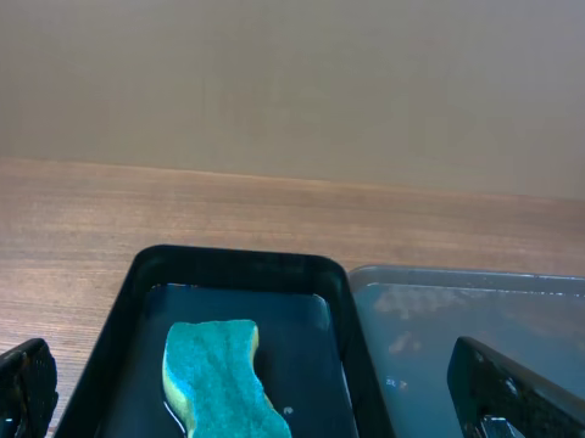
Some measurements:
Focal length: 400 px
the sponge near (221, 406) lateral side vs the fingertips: left
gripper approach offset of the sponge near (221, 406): 9 cm
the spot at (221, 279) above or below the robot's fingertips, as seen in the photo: above
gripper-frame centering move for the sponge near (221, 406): 2 cm left, then 13 cm down
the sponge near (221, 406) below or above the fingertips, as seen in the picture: below
